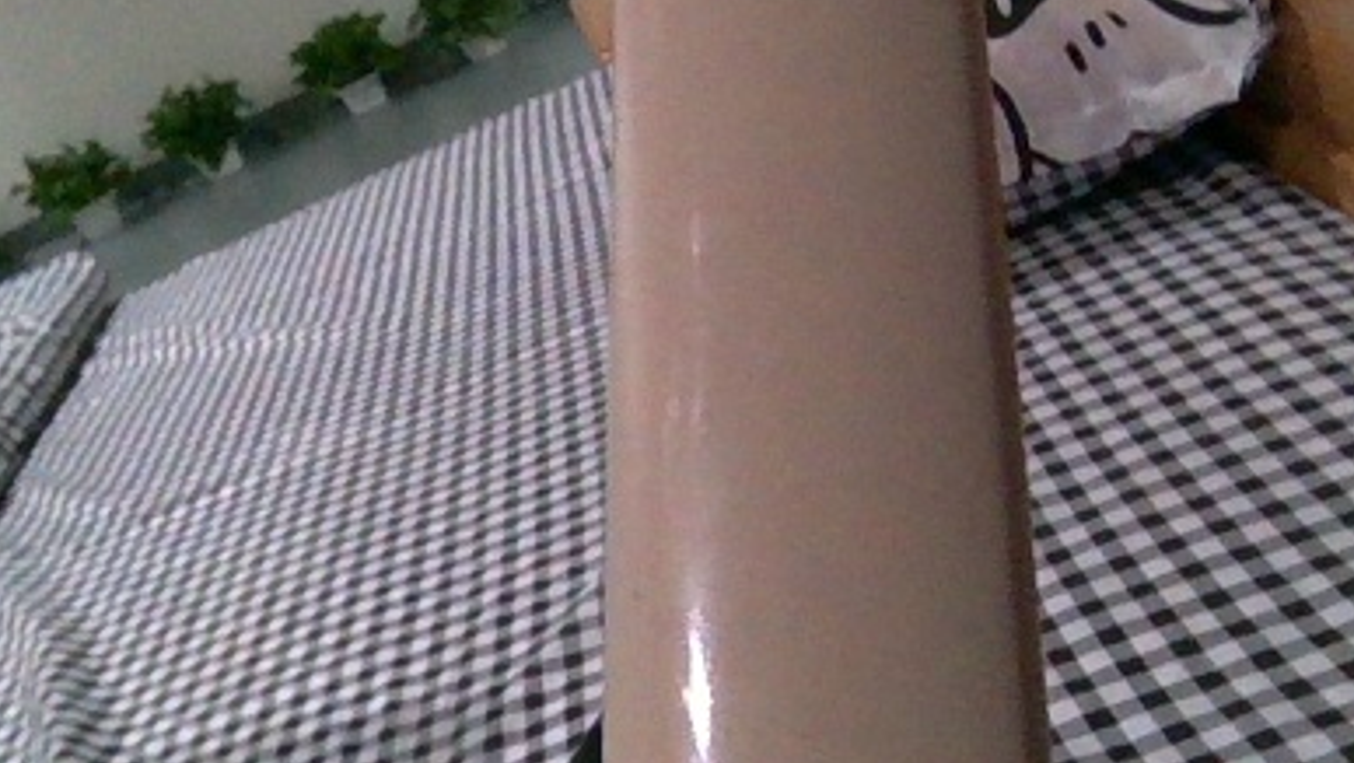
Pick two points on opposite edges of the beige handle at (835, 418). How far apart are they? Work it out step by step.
Actual span ≈ 2.3 cm
Edges: (610, 426), (1015, 413)
Span in the image = sqrt((1015 - 610)^2 + (426 - 413)^2) = 405 px
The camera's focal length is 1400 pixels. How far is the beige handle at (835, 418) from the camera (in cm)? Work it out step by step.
Distance from the camera = focal length * actual span / span in the image = 1400 * 2.3 / 405 = 8.0 cm
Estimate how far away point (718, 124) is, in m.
0.083
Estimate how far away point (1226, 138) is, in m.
0.866
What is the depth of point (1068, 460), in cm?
66.9
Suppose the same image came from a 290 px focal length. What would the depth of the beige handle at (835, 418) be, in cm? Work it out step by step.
Distance from the camera = focal length * actual span / span in the image = 290 * 2.3 / 405 = 1.6 cm
